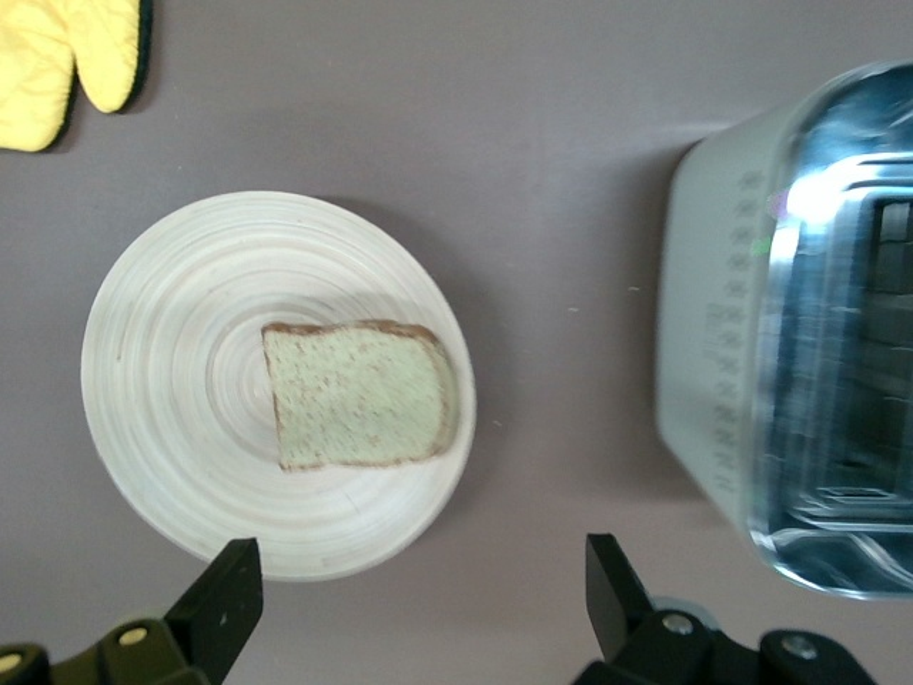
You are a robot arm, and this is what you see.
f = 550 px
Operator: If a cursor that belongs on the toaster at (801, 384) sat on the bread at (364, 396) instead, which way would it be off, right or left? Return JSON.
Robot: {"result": "left"}
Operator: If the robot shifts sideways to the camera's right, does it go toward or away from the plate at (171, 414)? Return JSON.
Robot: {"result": "away from"}
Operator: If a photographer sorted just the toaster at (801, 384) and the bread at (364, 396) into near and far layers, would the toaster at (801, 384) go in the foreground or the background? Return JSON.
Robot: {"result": "the foreground"}
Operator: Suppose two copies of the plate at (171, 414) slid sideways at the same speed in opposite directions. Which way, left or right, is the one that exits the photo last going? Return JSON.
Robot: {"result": "right"}
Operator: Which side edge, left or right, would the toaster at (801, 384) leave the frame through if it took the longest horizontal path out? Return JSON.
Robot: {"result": "left"}
